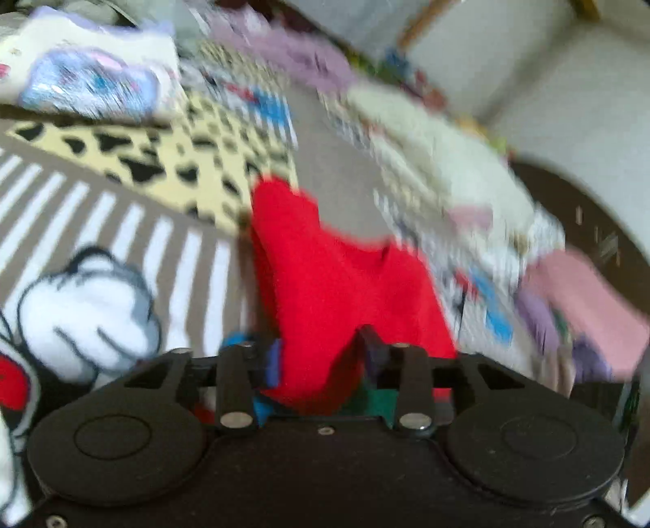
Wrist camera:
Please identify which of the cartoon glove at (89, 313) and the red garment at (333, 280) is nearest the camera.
the cartoon glove

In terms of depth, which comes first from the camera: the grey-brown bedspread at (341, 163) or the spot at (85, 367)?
the spot at (85, 367)

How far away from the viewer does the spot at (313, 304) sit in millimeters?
156 mm

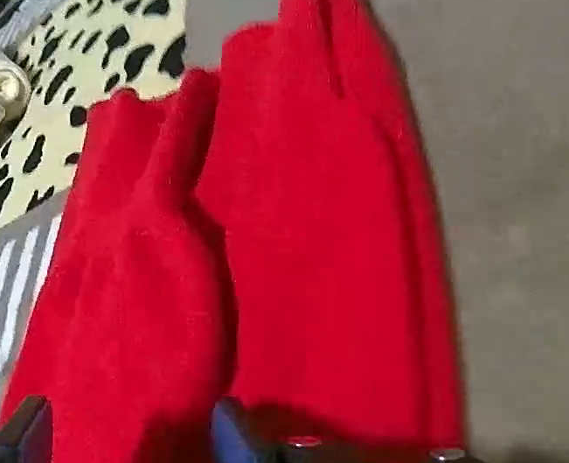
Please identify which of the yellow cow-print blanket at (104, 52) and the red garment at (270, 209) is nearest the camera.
the red garment

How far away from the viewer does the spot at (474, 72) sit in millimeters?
209 mm

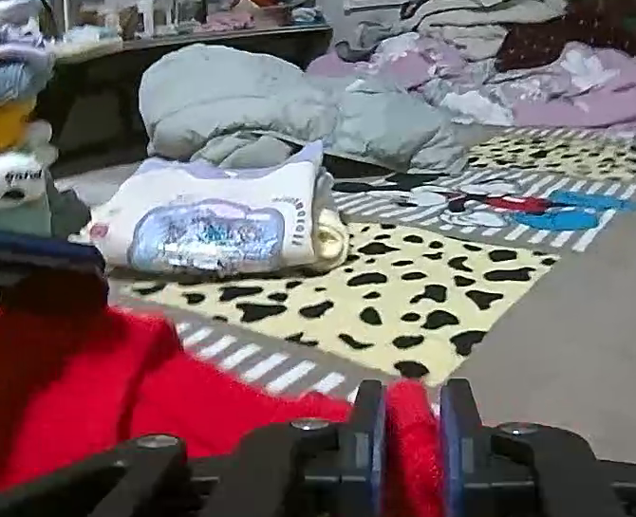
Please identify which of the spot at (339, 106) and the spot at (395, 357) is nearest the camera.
the spot at (395, 357)

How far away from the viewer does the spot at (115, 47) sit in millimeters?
1470 mm

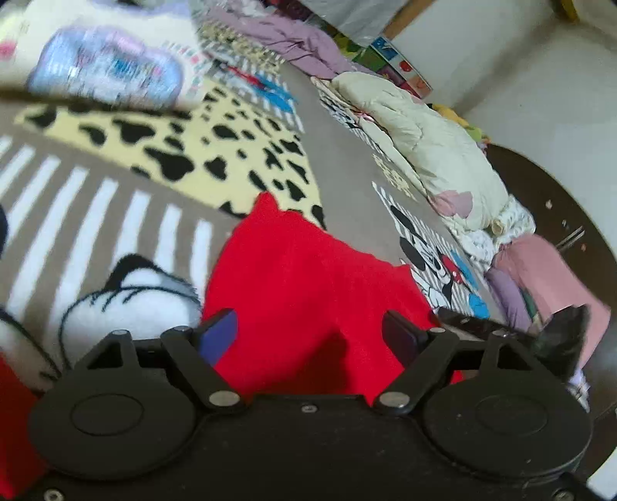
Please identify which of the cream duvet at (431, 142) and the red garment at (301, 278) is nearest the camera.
the red garment

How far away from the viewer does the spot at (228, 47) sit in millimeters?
559 mm

